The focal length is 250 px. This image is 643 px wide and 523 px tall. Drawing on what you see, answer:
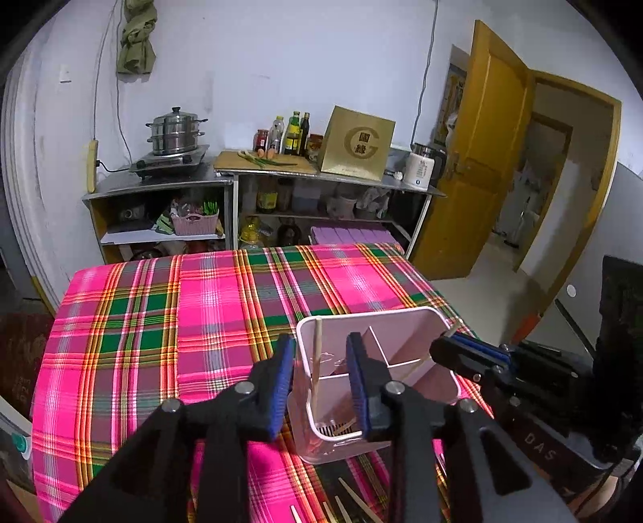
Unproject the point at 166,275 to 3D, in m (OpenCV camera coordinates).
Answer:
(-0.283, -0.002, 0.399)

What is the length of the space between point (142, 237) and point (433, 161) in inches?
58.67

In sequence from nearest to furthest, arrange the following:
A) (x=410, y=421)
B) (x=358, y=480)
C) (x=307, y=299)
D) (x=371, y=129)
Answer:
(x=410, y=421)
(x=358, y=480)
(x=307, y=299)
(x=371, y=129)

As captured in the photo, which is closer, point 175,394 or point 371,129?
point 175,394

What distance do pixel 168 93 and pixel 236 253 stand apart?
121.2cm

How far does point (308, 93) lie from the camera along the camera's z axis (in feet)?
3.65

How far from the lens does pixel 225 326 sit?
34.2cm

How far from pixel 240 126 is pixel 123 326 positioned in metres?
1.25

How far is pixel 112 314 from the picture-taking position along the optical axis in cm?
30.1

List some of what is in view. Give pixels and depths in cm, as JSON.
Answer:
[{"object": "pink caddy", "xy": [402, 318], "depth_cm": 23.2}, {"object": "pink plaid tabletop", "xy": [168, 322], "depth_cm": 32.3}]

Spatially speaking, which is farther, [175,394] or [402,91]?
[402,91]

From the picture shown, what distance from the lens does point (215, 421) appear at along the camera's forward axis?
0.200 feet

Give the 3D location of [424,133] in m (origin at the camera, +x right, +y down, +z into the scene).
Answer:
(0.745, -1.000, 1.407)

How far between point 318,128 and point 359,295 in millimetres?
1211

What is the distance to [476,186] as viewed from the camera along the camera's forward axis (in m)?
1.34

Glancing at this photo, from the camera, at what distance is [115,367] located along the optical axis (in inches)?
9.34

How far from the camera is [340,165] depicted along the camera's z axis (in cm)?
102.9

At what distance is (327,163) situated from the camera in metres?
1.02
